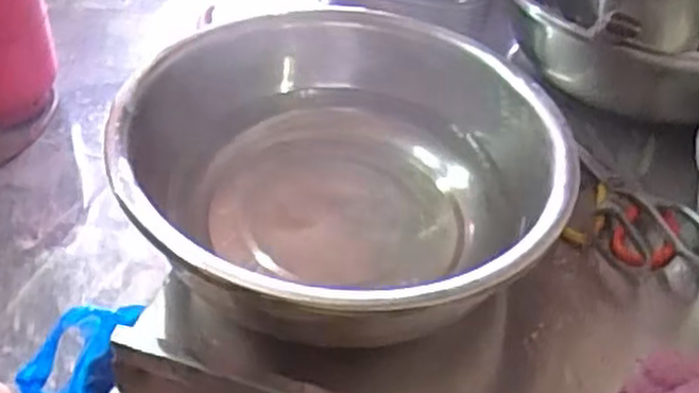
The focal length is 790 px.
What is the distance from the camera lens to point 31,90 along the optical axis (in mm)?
1949

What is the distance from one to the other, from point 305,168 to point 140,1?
6.618 feet

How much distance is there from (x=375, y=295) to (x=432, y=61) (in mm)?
341

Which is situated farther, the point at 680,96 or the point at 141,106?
the point at 680,96

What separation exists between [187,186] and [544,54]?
0.454 meters

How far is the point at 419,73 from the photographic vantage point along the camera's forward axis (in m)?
0.823

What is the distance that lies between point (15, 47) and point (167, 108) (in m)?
1.353

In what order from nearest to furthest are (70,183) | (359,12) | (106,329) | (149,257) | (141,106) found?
(141,106) < (359,12) < (106,329) < (149,257) < (70,183)

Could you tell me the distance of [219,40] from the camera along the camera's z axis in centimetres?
77.2

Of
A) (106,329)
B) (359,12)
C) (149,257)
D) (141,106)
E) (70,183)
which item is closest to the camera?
(141,106)

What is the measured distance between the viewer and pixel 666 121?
859 millimetres

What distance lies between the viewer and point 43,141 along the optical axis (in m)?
1.982

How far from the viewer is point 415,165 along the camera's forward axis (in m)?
0.773

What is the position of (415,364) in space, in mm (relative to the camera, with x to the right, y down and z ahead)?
(52, 133, 649)

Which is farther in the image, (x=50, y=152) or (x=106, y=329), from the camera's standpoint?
(x=50, y=152)

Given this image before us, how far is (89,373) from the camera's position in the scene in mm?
1157

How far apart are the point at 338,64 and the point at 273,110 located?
8.8 cm

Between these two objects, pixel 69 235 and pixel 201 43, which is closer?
pixel 201 43

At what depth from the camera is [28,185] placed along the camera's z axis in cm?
188.3

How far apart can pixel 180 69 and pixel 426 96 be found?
0.846 ft

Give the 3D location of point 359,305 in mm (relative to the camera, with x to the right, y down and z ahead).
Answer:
(6, 72, 542)

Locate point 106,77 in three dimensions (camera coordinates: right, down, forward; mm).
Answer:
(-693, -341, 2185)

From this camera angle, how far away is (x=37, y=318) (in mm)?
1651
